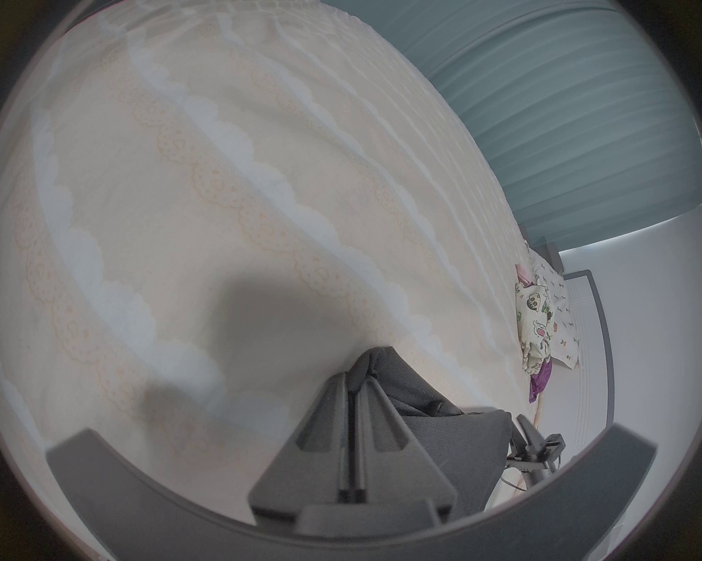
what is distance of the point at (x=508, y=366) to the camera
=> The point at (x=508, y=366) sits about 246 mm away.
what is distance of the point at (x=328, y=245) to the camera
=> The point at (x=328, y=245) sits about 86 mm away.
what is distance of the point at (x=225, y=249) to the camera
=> The point at (x=225, y=249) sits about 60 mm away.
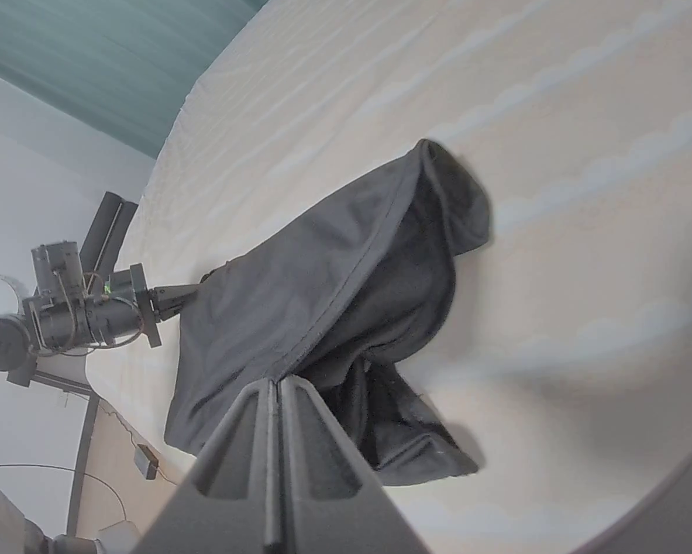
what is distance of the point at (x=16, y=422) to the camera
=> The point at (x=16, y=422) sits about 1288 mm away.
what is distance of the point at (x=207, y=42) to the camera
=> The point at (x=207, y=42) sits about 1258 mm away.
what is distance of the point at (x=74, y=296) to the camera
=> The point at (x=74, y=296) sits about 245 mm away.
